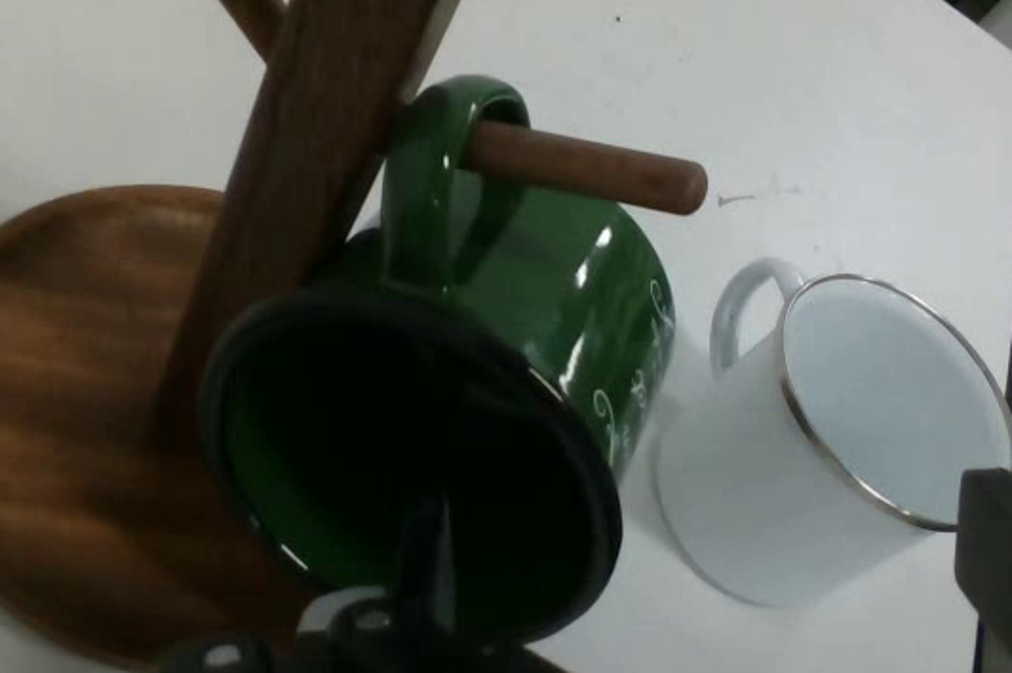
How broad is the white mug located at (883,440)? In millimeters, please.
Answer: 106 mm
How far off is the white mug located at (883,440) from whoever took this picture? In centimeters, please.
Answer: 37.6 cm
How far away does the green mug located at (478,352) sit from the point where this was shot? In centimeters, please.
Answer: 21.0 cm
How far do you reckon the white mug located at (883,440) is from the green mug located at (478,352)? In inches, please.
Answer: 8.3 in
